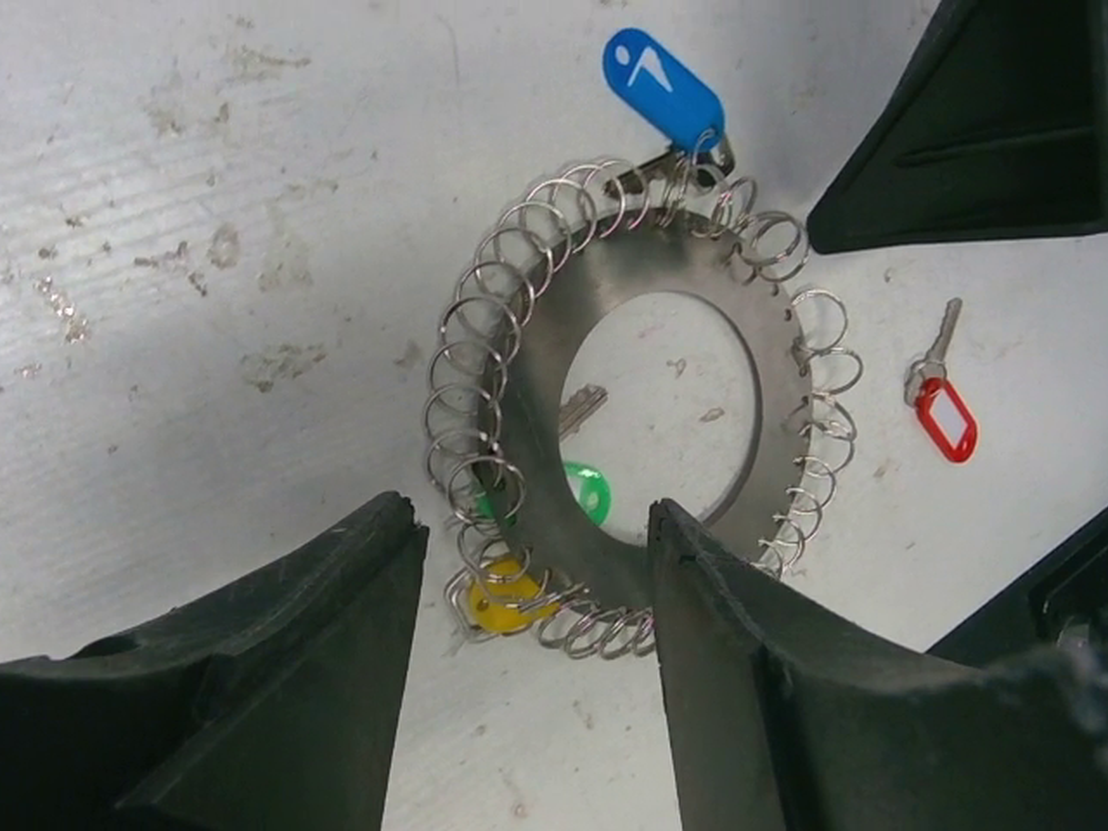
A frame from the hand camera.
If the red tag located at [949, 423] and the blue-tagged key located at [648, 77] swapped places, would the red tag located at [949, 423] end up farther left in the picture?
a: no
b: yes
b
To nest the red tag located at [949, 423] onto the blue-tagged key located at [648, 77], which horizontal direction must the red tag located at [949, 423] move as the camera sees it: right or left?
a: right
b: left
b
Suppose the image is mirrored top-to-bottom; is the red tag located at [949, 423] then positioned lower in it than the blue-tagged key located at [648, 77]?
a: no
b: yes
a
